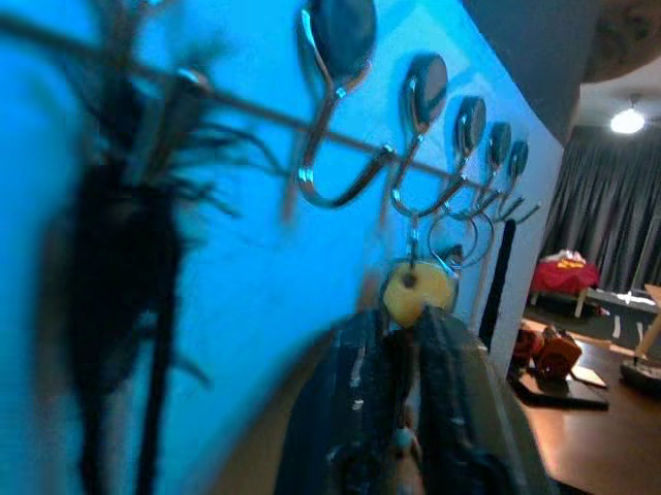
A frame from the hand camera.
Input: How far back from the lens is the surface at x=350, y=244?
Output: 10.9 cm
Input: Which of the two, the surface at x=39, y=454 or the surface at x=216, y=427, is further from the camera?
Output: The surface at x=216, y=427
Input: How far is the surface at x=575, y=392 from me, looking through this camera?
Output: 69.5 cm
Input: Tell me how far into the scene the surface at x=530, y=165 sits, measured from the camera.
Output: 24.6 cm
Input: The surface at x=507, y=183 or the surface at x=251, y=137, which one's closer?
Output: The surface at x=251, y=137
